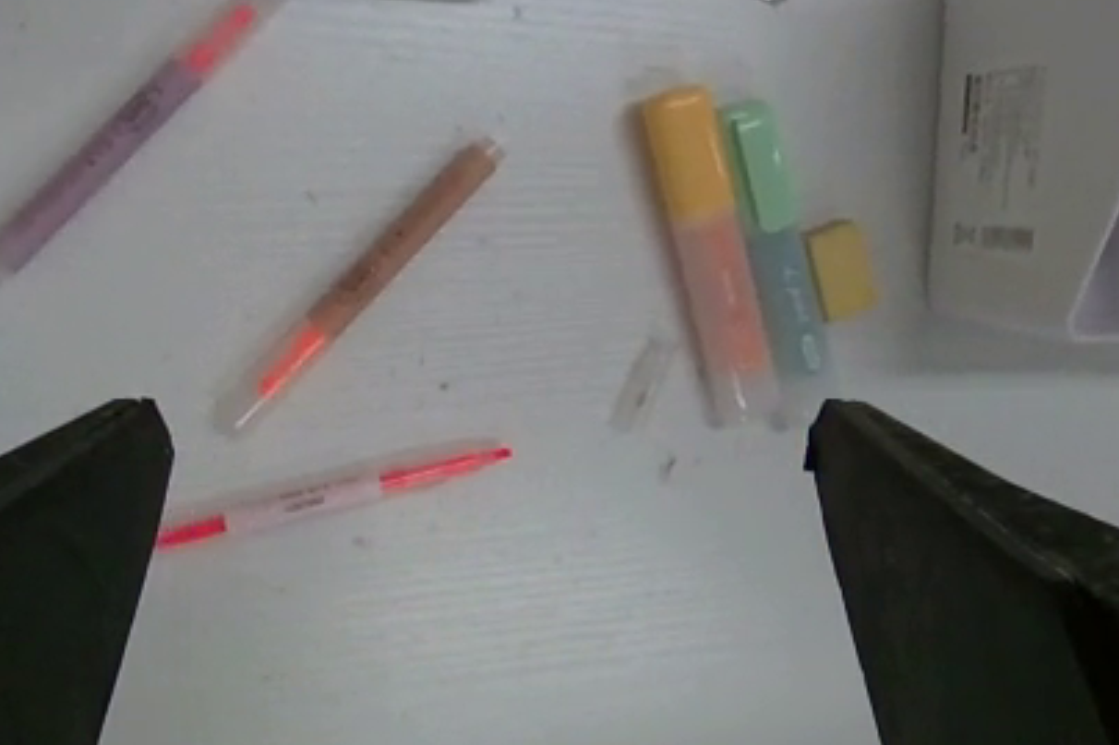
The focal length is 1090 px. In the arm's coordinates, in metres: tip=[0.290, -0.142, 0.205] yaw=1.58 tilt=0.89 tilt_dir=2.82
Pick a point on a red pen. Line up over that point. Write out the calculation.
Red pen: at (378, 480)
Spot straight below the gripper: (276, 319)
Gap right in the picture: about 0.030 m
Gap up in the picture: about -0.051 m
Picture right, in the arm's axes = (cos(yaw), sin(yaw)) = (cos(1.58), sin(1.58)) = (-0.009, 1.000)
Picture up, in the arm's axes = (-sin(yaw), cos(yaw)) = (-1.000, -0.009)
Move = gap right * picture right + gap up * picture up = 0.030 * (-0.009, 1.000) + (-0.051) * (-1.000, -0.009) = (0.051, 0.030) m
Goal = tip + move = (0.290, -0.142) + (0.051, 0.030) = (0.341, -0.112) m
Distance to move = sqrt(0.051^2 + 0.030^2) = 0.059 m
Lined up to begin with (within 0.02 m)? 0.059 >= 0.02, so no
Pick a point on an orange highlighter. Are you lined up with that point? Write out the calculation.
Orange highlighter: at (679, 123)
Spot straight below the gripper: (276, 319)
Gap right in the picture: about 0.127 m
Gap up in the picture: about 0.062 m
Picture right, in the arm's axes = (cos(yaw), sin(yaw)) = (cos(1.58), sin(1.58)) = (-0.009, 1.000)
Picture up, in the arm's axes = (-sin(yaw), cos(yaw)) = (-1.000, -0.009)
Move = gap right * picture right + gap up * picture up = 0.127 * (-0.009, 1.000) + 0.062 * (-1.000, -0.009) = (-0.063, 0.126) m
Goal = tip + move = (0.290, -0.142) + (-0.063, 0.126) = (0.227, -0.016) m
Distance to move = sqrt((-0.063)^2 + 0.126^2) = 0.141 m
Lined up (within 0.02 m)? 0.141 >= 0.02, so no
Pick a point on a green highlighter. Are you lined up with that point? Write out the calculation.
Green highlighter: at (754, 142)
Spot straight below the gripper: (276, 319)
Gap right in the picture: about 0.156 m
Gap up in the picture: about 0.057 m
Picture right, in the arm's axes = (cos(yaw), sin(yaw)) = (cos(1.58), sin(1.58)) = (-0.009, 1.000)
Picture up, in the arm's axes = (-sin(yaw), cos(yaw)) = (-1.000, -0.009)
Move = gap right * picture right + gap up * picture up = 0.156 * (-0.009, 1.000) + 0.057 * (-1.000, -0.009) = (-0.058, 0.155) m
Goal = tip + move = (0.290, -0.142) + (-0.058, 0.155) = (0.232, 0.013) m
Distance to move = sqrt((-0.058)^2 + 0.155^2) = 0.165 m
Lined up (within 0.02 m)? 0.165 >= 0.02, so no
